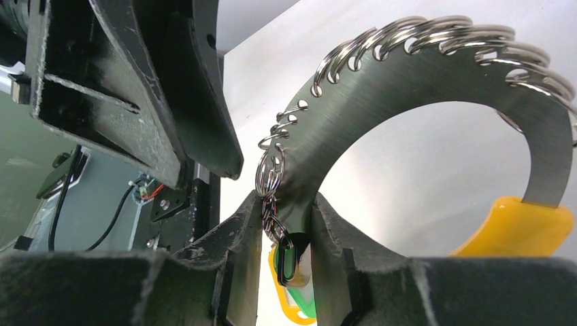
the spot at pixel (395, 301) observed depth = 40mm.
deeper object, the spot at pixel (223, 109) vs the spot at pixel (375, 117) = The spot at pixel (223, 109).
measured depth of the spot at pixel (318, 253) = 101mm.
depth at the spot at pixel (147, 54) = 124mm.
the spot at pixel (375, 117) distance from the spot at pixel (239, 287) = 69mm.
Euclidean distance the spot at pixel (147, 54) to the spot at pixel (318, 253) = 107mm.
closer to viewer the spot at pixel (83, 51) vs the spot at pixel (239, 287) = The spot at pixel (239, 287).
